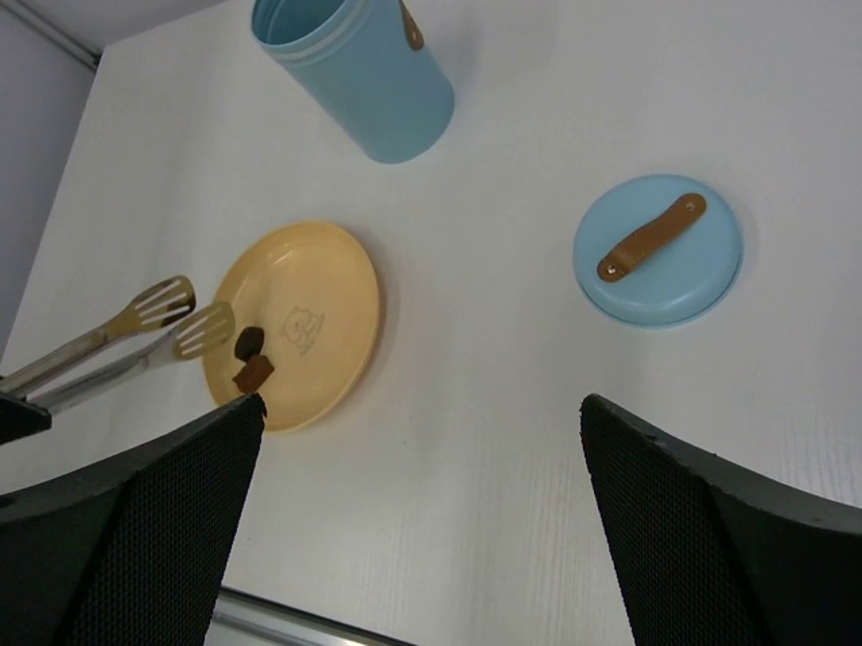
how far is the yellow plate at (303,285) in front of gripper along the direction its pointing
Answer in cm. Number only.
27.3

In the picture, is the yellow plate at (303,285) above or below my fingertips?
above

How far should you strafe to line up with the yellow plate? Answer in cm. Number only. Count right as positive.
-11.6

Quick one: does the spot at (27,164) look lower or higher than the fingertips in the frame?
higher

